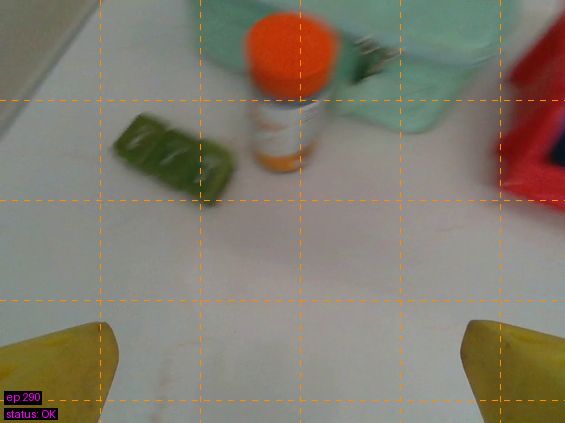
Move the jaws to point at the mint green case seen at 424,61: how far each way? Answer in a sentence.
The horizontal and vertical correction to target the mint green case seen at 424,61 is 3.7 inches to the right and 2.5 inches up.
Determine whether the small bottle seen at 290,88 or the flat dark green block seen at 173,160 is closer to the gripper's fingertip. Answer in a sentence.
Of the flat dark green block seen at 173,160 and the small bottle seen at 290,88, the fingertips are closer to the small bottle.
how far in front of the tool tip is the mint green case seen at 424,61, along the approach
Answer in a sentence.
Along the tool axis, the mint green case seen at 424,61 sits beyond the tool tip by 7.5 inches.
